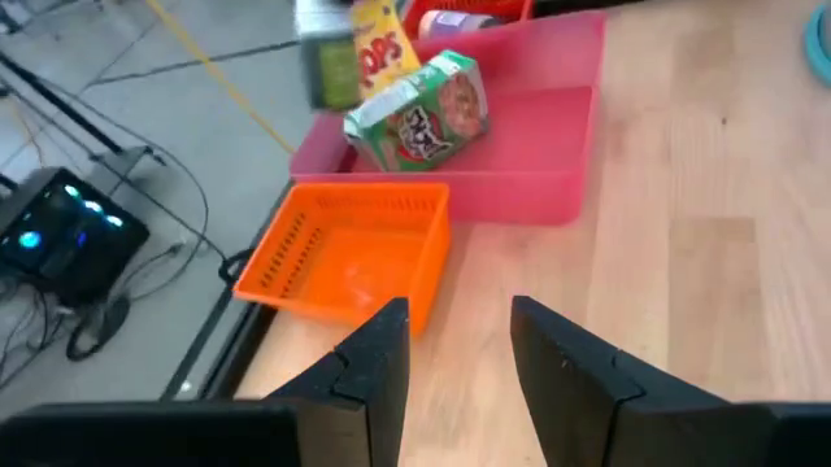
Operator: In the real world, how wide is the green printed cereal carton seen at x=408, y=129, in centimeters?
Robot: About 8.4 centimeters.
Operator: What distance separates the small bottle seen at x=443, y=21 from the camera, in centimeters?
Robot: About 47.0 centimeters.
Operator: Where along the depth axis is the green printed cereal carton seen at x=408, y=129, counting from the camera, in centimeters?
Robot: About 36.3 centimeters.
